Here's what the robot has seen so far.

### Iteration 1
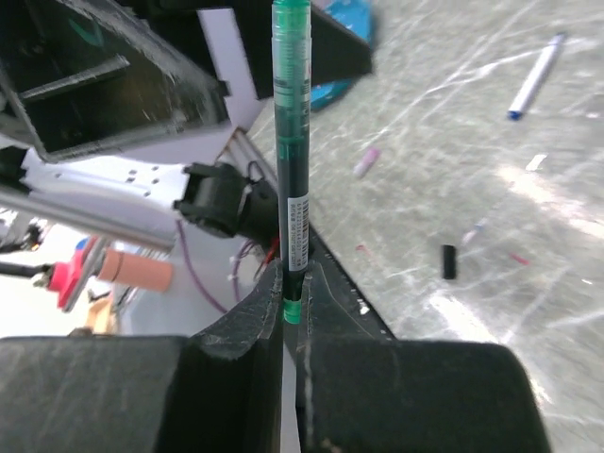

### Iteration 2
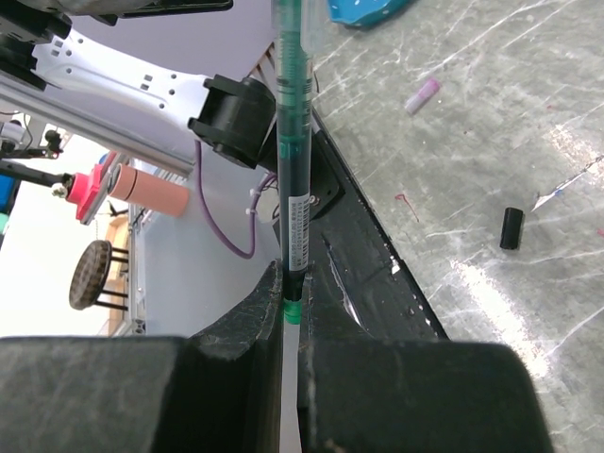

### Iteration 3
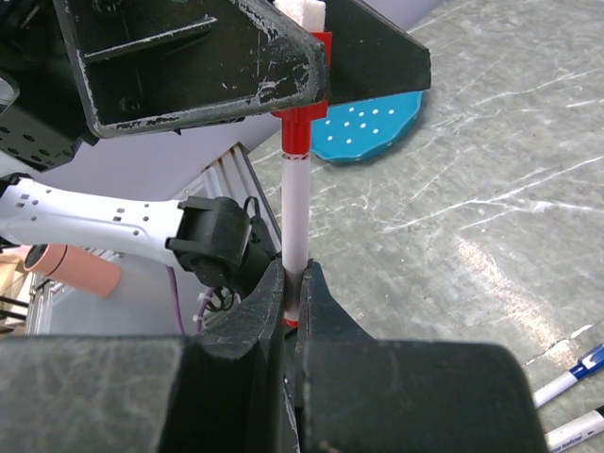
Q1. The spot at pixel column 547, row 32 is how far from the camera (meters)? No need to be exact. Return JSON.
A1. {"answer_m": 0.47}

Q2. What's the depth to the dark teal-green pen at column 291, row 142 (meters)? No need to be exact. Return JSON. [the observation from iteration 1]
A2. {"answer_m": 0.10}

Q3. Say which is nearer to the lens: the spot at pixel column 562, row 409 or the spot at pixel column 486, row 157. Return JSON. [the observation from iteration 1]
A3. {"answer": "spot at pixel column 562, row 409"}

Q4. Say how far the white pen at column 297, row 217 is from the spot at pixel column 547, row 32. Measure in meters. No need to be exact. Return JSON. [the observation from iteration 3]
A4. {"answer_m": 0.53}

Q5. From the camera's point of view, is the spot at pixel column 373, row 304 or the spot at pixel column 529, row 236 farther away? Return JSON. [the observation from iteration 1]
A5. {"answer": "spot at pixel column 373, row 304"}

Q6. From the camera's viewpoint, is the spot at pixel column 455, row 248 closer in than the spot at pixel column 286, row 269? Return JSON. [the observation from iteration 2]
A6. {"answer": false}

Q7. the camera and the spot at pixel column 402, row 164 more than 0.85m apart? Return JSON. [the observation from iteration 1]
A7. {"answer": false}

